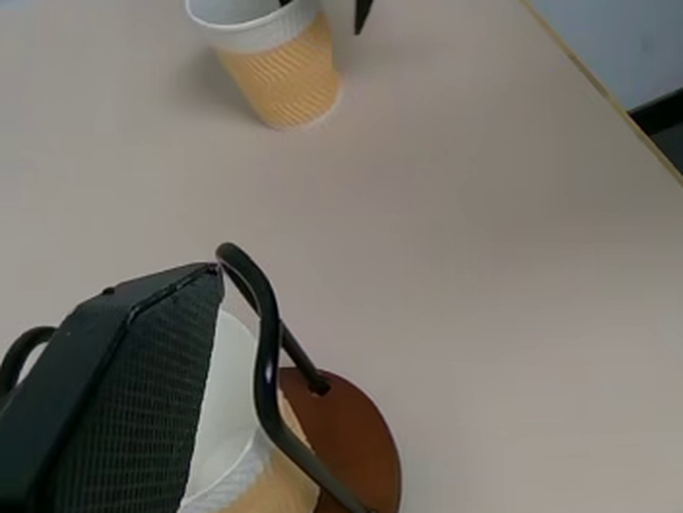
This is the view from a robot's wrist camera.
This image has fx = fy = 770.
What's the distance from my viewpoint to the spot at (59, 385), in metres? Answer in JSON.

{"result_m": 0.069}

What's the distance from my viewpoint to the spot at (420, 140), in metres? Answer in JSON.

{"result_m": 0.407}

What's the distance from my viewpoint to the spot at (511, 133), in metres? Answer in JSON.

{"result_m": 0.394}

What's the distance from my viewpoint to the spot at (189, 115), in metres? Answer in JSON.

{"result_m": 0.468}

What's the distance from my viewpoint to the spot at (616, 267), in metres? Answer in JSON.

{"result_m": 0.337}

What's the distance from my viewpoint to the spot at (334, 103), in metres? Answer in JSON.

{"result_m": 0.440}

